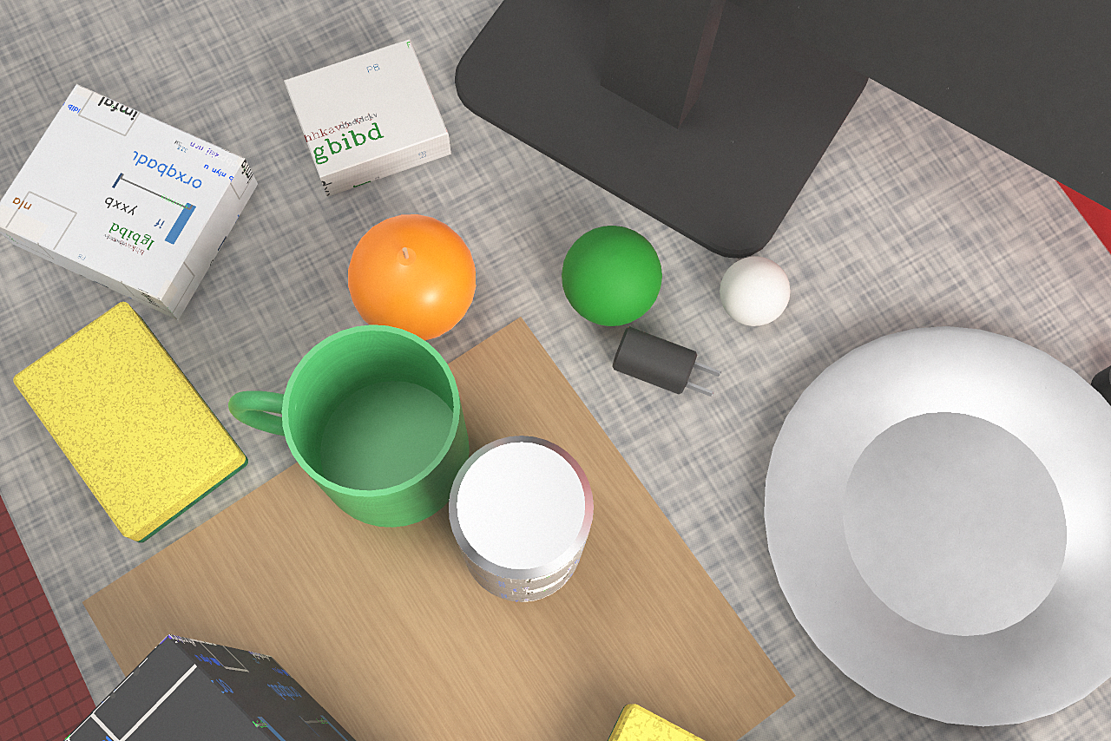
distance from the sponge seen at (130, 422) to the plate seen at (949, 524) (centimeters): 45.4
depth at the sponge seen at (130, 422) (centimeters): 63.9
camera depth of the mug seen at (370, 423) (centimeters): 66.2
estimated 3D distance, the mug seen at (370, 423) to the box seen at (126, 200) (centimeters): 18.6
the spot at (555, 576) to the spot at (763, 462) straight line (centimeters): 17.0
